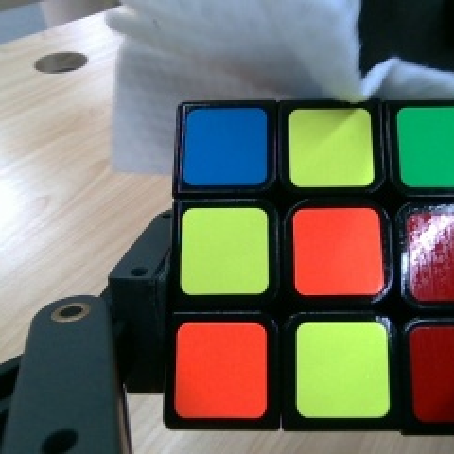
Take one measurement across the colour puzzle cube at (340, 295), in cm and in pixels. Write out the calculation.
Real size ≈ 6.1 cm
Endpoints: (340, 103), (340, 428)
Size in the image = 428 - 103 = 325 px
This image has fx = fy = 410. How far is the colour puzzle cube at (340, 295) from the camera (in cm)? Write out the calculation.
Depth = focal length · real size / size in the image = 410 · 6.1 / 325 = 7.7 cm
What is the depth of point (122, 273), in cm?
7.5
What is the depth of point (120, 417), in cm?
5.1
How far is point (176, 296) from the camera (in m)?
0.08
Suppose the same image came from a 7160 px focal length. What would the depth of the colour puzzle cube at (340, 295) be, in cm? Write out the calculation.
Depth = focal length · real size / size in the image = 7160 · 6.1 / 325 = 134.4 cm
